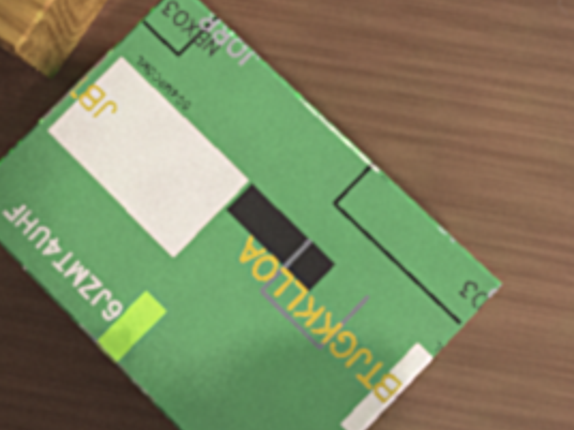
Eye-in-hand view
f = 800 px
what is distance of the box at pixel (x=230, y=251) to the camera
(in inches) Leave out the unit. 6.3
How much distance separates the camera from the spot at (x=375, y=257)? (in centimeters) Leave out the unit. 15.9
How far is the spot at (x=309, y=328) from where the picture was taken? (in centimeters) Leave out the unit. 15.8
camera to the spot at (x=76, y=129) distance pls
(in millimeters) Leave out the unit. 162
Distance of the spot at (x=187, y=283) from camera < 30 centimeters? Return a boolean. True
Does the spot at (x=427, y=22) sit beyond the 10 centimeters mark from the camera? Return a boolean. True
